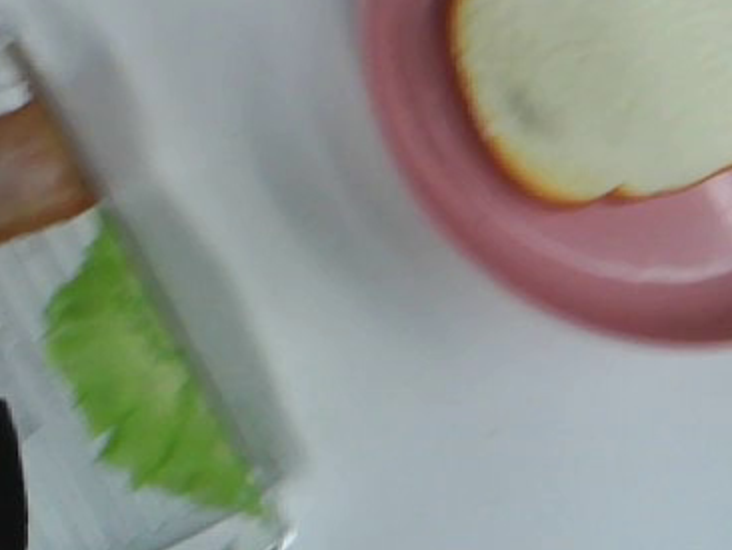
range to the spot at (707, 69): 323 mm
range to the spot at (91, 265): 348 mm
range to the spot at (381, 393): 358 mm
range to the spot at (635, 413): 359 mm
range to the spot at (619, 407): 359 mm
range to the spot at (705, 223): 349 mm
